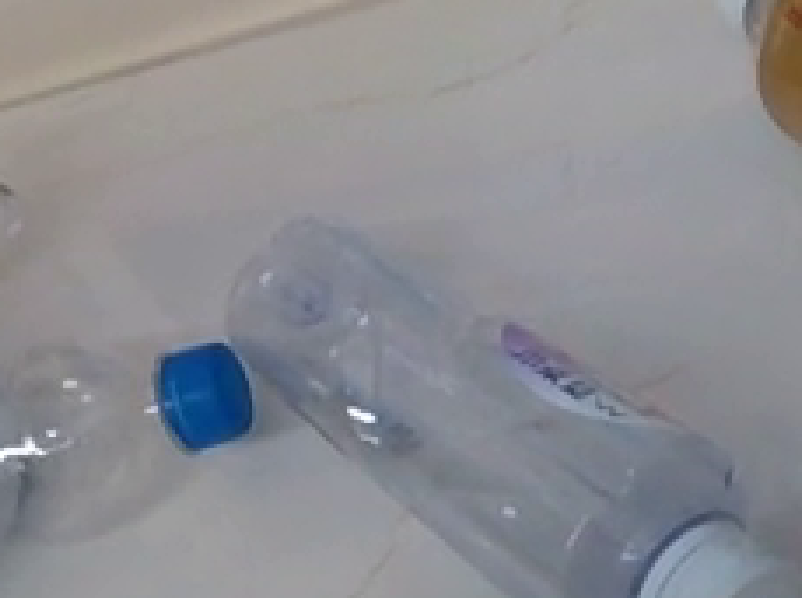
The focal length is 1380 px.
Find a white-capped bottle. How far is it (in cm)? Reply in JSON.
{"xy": [590, 505], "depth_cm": 29.0}
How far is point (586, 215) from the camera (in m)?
0.425
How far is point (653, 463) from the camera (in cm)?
29.0
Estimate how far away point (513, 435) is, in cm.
31.4
